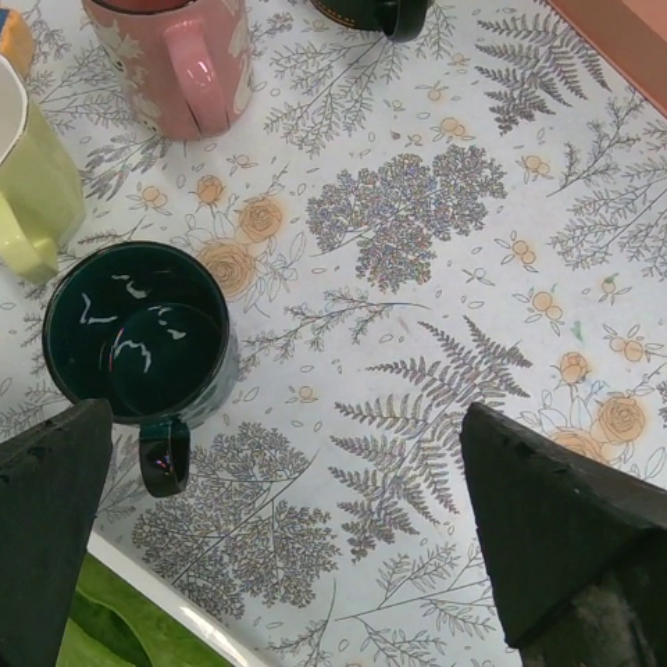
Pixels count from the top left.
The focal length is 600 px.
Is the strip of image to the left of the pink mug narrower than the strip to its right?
yes
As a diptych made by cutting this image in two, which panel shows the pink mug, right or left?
left
